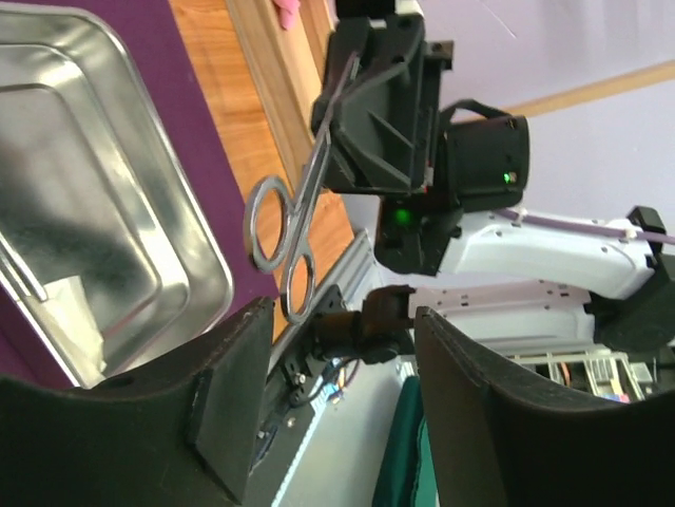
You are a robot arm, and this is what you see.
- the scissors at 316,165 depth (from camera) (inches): 6.6
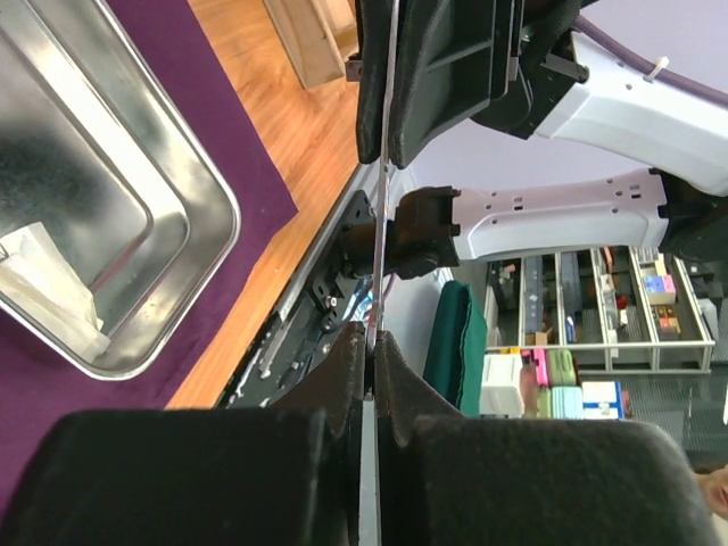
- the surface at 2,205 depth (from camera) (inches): 9.0
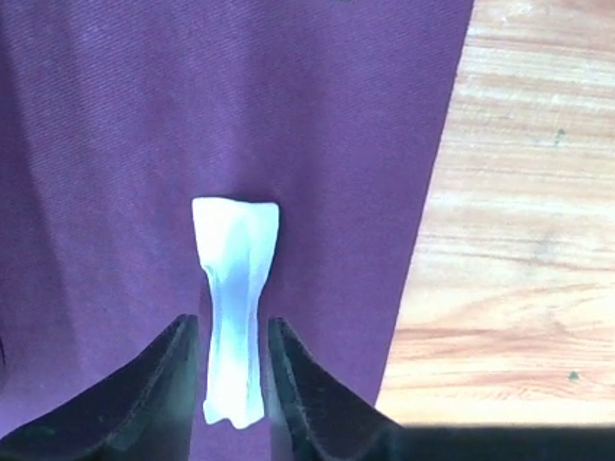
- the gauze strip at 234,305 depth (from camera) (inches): 6.0
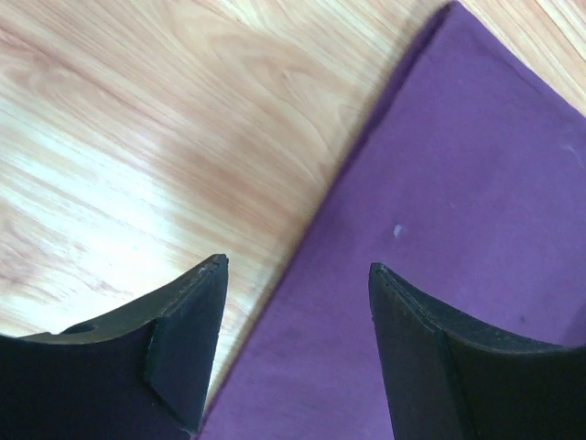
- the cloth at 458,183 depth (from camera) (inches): 7.0
